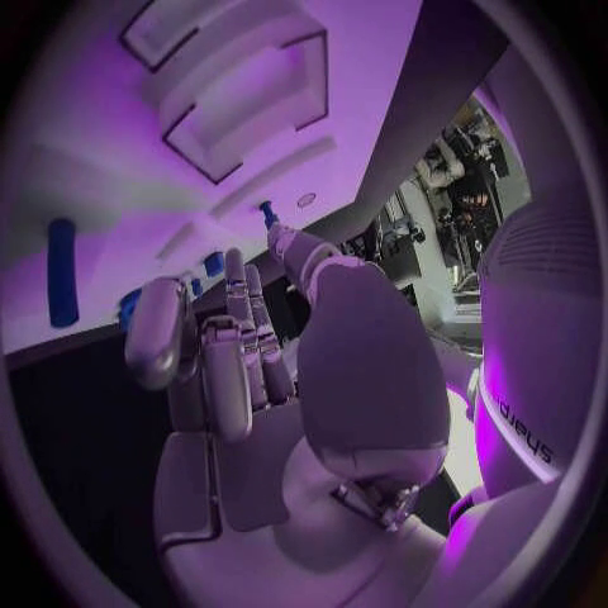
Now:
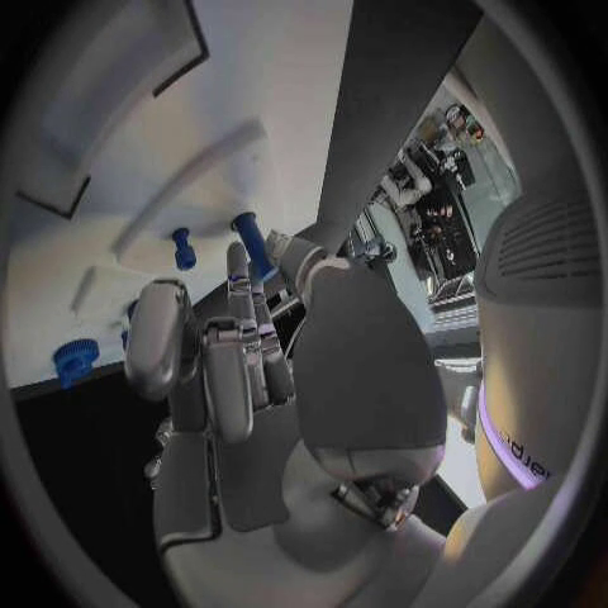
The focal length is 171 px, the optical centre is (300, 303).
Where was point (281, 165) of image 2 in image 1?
[339, 162]
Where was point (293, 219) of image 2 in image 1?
[338, 198]
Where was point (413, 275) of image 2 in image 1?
[440, 261]
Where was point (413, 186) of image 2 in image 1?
[446, 169]
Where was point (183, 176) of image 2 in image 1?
[278, 167]
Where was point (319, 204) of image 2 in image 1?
[360, 186]
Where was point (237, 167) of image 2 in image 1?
[312, 164]
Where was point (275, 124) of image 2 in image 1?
[341, 138]
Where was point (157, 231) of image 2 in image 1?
[249, 201]
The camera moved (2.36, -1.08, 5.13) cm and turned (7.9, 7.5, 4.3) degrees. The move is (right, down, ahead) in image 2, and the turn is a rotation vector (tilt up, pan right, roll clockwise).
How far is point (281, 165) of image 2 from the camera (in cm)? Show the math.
Match in image 1: (339, 162)
Lens distortion: too large to triangulate
Depth by eye ≈ 10.7 cm
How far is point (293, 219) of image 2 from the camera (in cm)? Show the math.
Match in image 1: (338, 198)
Lens distortion: too large to triangulate
Depth by eye ≈ 19.3 cm
